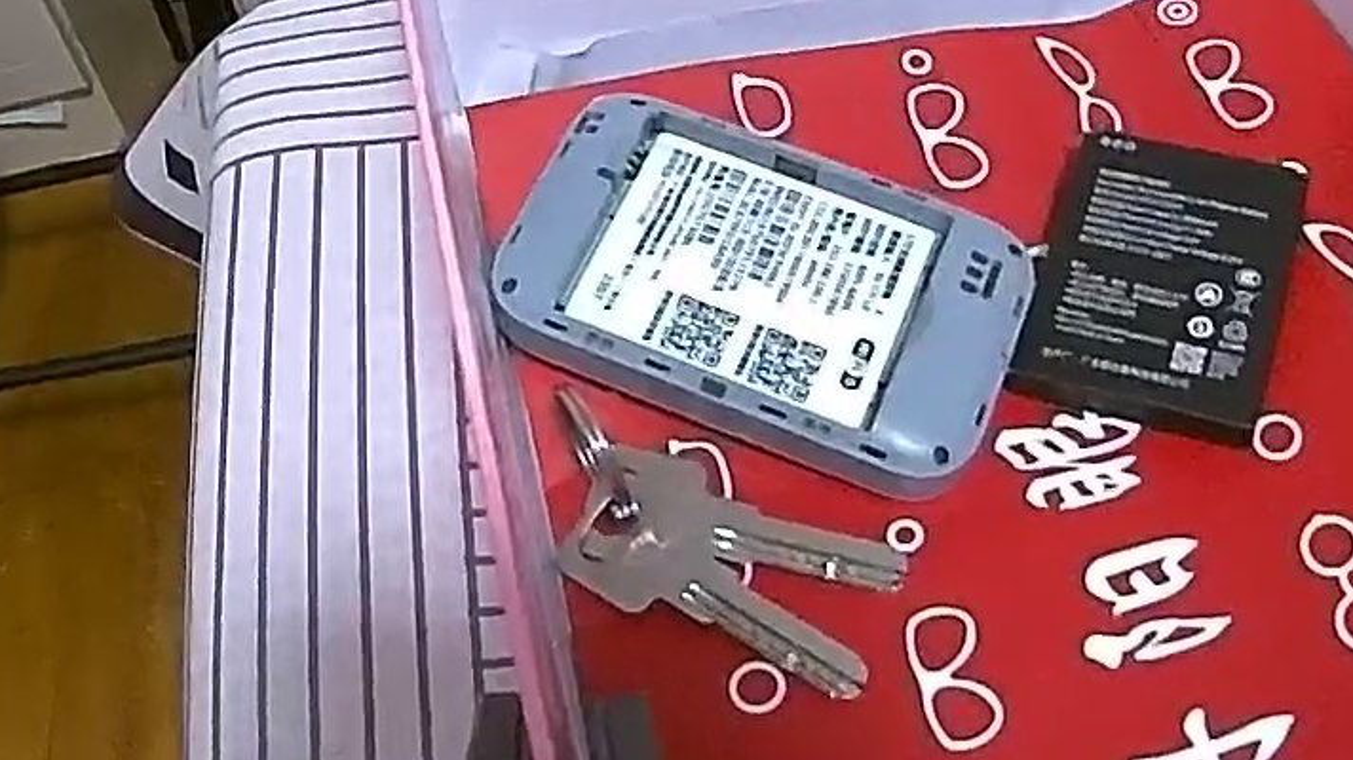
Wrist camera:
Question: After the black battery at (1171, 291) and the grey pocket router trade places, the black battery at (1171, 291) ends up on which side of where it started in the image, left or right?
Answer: left

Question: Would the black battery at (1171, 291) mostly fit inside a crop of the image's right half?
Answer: yes

